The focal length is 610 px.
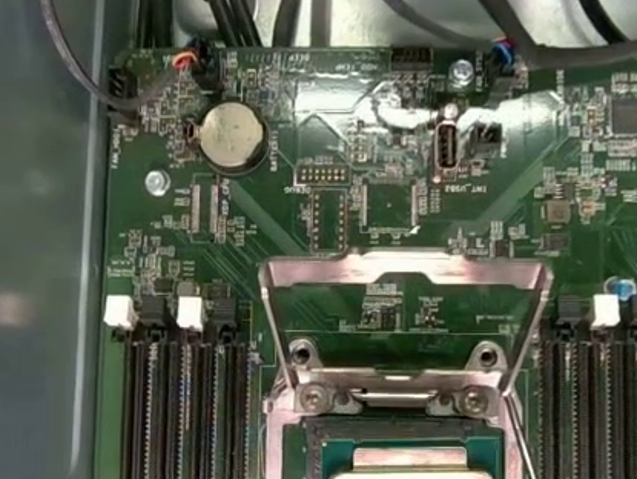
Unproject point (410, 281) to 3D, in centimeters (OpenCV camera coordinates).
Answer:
(2.8, 1.3, 18.3)

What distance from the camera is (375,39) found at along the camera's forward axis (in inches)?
8.18

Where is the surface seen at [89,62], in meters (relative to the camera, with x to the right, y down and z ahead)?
(-0.069, -0.053, 0.190)

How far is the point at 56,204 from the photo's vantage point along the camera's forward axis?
17.2 cm

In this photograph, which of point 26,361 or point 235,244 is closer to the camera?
point 26,361

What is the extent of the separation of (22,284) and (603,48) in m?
0.175

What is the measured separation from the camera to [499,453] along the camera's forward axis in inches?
5.83

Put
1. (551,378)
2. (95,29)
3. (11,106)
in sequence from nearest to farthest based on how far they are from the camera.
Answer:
(11,106), (551,378), (95,29)

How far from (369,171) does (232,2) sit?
78mm

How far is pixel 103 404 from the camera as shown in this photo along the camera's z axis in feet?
0.611

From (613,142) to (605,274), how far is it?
0.041 m

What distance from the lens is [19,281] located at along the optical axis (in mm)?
155

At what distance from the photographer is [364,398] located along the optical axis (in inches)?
6.61

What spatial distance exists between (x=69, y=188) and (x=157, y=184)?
25 millimetres

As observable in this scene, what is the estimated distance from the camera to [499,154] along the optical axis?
18.5 cm

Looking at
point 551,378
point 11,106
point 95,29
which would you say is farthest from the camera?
point 95,29

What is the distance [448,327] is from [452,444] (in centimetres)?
4.1

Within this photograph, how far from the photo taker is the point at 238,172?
0.191 m

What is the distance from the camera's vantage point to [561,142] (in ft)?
0.602

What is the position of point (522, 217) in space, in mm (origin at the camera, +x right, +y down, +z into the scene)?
(63, -7, 182)

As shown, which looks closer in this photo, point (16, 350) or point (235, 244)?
point (16, 350)

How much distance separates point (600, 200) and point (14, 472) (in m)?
0.178

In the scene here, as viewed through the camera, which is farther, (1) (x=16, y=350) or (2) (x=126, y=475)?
(2) (x=126, y=475)
